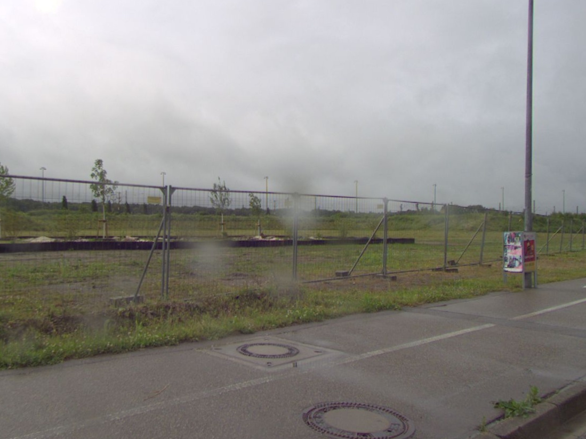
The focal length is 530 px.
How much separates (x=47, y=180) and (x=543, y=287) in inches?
416

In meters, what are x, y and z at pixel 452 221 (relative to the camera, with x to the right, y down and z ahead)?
(4.66, 0.06, 16.55)

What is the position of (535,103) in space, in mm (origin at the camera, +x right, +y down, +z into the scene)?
(5344, -2505, 12726)

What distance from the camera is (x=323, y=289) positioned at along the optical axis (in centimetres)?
1061

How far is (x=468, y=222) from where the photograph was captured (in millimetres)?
17977

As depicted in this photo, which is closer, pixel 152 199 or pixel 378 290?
pixel 152 199

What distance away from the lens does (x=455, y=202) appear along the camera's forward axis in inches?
660

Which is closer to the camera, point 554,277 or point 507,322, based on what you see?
point 507,322

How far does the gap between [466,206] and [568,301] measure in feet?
23.1

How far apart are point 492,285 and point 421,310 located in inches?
147

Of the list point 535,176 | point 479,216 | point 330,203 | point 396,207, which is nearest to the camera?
point 330,203

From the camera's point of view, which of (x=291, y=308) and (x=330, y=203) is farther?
(x=330, y=203)

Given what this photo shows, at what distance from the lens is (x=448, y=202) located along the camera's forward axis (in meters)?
16.5

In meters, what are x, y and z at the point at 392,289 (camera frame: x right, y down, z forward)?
(2.01, 1.39, 11.23)

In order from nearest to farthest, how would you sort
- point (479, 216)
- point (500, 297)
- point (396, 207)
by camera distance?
1. point (500, 297)
2. point (396, 207)
3. point (479, 216)

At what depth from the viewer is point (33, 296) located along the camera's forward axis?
9.34 metres

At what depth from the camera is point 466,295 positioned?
1066 centimetres

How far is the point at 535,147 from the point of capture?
12.8 m

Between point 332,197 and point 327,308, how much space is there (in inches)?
172

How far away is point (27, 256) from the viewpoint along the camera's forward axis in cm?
2257

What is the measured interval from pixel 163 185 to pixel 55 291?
3.85 m

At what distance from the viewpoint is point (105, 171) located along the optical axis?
35.4 meters

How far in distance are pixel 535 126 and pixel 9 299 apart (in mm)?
11753
